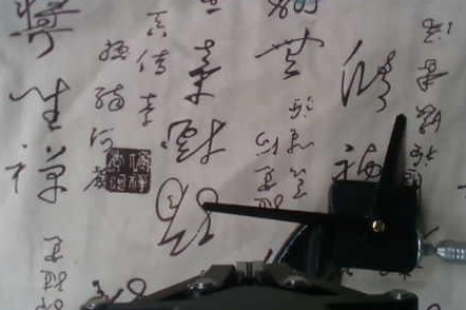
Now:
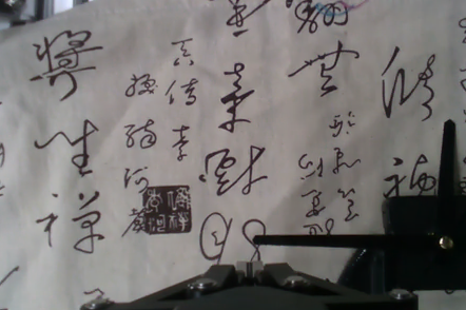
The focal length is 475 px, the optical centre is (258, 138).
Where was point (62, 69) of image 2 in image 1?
[41, 28]
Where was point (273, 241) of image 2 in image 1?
[224, 210]
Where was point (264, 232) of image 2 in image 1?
[216, 200]
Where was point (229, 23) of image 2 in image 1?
[203, 0]
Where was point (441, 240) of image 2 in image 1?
[374, 224]
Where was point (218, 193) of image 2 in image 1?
[178, 160]
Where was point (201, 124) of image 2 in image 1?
[168, 94]
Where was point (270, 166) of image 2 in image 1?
[229, 139]
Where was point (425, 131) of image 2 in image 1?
[377, 122]
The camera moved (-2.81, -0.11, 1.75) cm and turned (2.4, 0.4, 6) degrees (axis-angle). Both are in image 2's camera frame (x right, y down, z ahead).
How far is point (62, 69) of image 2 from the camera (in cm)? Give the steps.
Same point in image 1: (41, 28)
Lens distortion: small
Corrected for the turn = (41, 28) rotated by (-2.4, -0.4, -6) degrees = (29, 72)
Parallax in x = 29 - 62 = -33 px
Pixels from centre = 29 - 258 = -229 px
Depth = (focal length * move right - pixels from centre * move ahead) / parallax = (475 * (-2.81) - (-229) * 1.75) / (-33) = (-1334.75 - (-400.75)) / (-33) = -934 / (-33) = 28.3 cm
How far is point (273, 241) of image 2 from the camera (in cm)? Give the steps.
Same point in image 1: (224, 210)
Lens distortion: small
Corrected for the turn = (224, 210) rotated by (-2.4, -0.4, -6) degrees = (229, 234)
Parallax in x = 229 - 273 = -44 px
Pixels from centre = 229 - 258 = -29 px
Depth = (focal length * move right - pixels from centre * move ahead) / parallax = (475 * (-2.81) - (-29) * 1.75) / (-44) = (-1334.75 - (-50.75)) / (-44) = -1284 / (-44) = 29.2 cm
